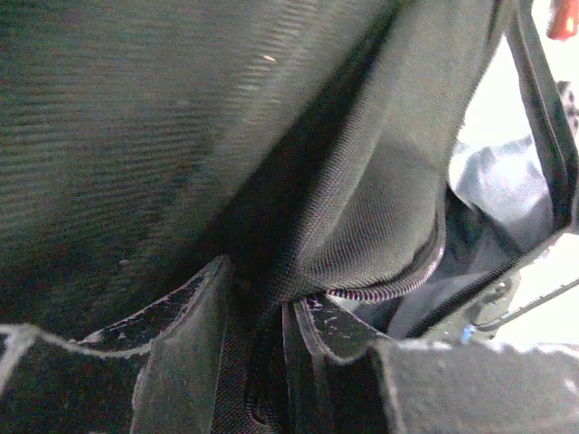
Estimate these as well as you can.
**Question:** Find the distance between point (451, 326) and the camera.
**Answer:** approx. 30.4cm

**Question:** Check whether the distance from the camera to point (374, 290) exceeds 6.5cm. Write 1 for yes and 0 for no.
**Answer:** 1

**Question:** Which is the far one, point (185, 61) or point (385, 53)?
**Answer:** point (385, 53)

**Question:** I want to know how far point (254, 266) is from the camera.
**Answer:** approx. 13.5cm

